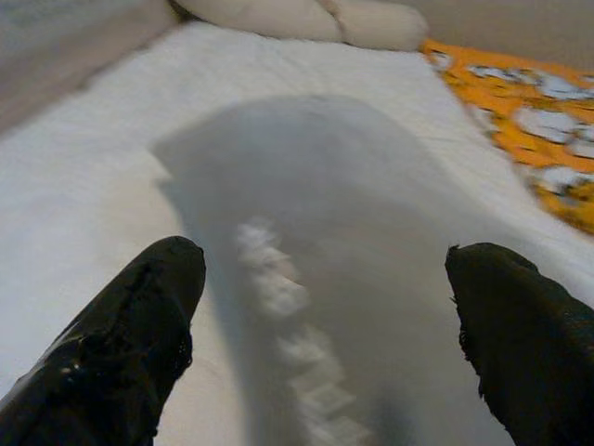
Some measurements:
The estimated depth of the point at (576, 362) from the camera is 2.4 inches.
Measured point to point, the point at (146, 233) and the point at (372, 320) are 11.2 inches apart.
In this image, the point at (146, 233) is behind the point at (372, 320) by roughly 8.0 inches.
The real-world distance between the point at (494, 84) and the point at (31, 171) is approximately 37.1 inches.
